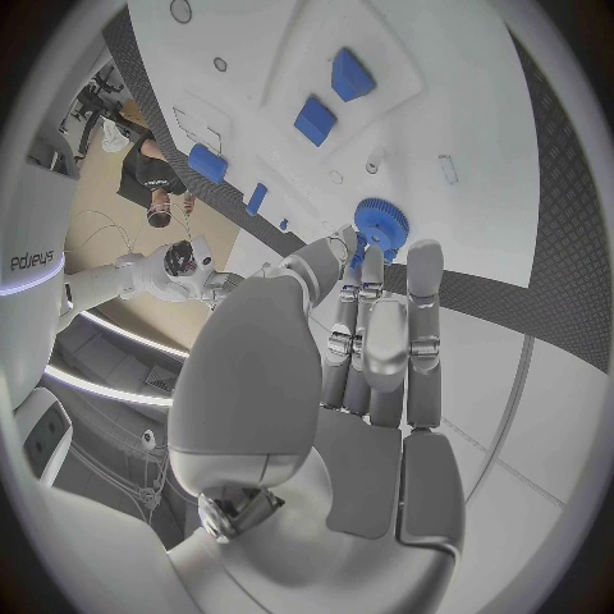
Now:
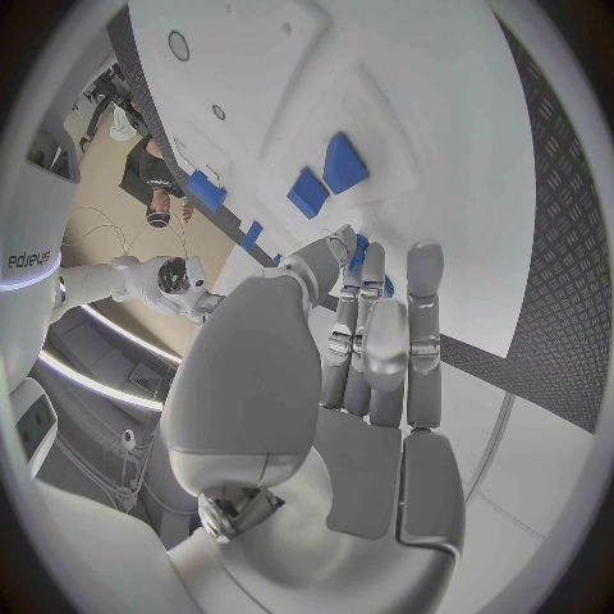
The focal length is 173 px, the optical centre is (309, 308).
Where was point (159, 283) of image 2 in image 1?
[166, 268]
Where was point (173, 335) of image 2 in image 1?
[185, 333]
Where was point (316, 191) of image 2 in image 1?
[323, 115]
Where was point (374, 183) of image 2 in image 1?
[380, 93]
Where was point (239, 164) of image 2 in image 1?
[241, 120]
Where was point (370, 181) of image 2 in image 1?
[376, 91]
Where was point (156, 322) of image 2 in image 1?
[167, 323]
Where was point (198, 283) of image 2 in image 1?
[206, 261]
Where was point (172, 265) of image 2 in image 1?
[177, 248]
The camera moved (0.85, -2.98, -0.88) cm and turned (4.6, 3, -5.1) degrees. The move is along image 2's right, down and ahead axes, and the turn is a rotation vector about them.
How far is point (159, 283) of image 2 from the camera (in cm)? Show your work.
Same point in image 1: (166, 268)
Lens distortion: too large to triangulate
Estimated depth ≈ 28.1 cm
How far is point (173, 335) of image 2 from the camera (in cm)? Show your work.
Same point in image 1: (185, 333)
Lens distortion: too large to triangulate
Estimated depth ≈ 238.3 cm
